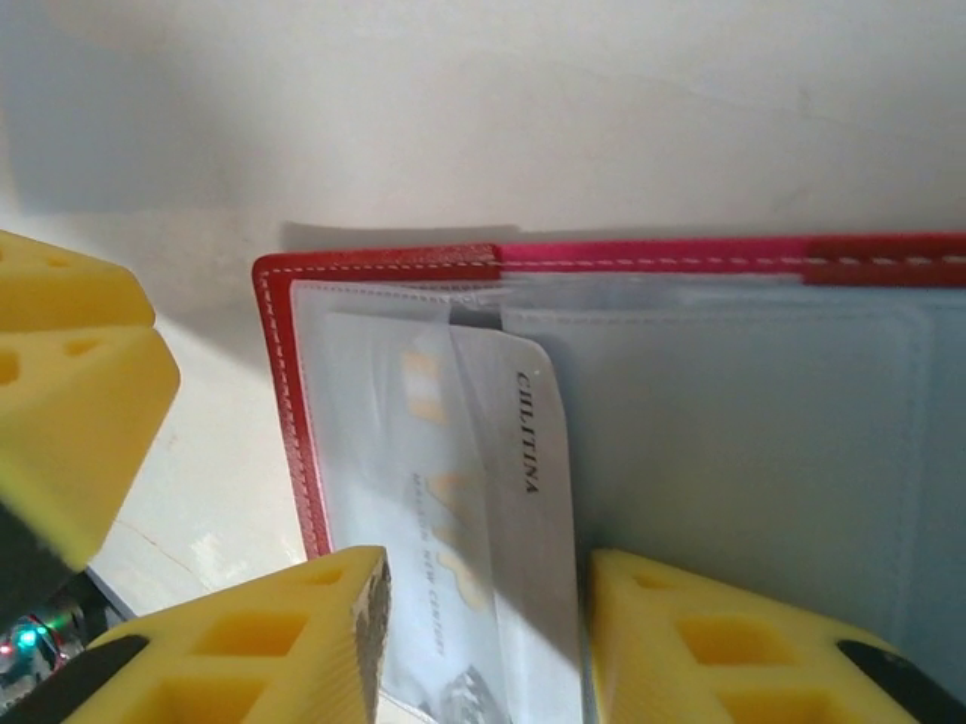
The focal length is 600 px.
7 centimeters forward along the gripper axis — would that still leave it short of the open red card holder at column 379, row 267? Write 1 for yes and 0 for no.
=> 0
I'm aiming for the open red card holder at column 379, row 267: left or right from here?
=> left
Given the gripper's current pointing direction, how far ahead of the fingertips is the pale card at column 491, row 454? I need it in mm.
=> ~9 millimeters
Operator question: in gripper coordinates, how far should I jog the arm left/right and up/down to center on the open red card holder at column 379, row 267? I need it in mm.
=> left 20 millimeters, up 39 millimeters
